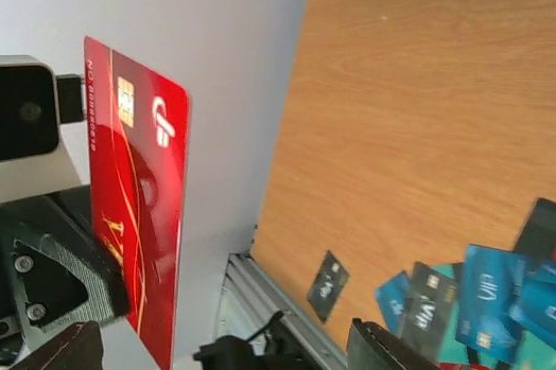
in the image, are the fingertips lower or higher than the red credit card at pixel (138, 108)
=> Lower
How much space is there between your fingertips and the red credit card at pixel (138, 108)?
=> About 5.8 cm
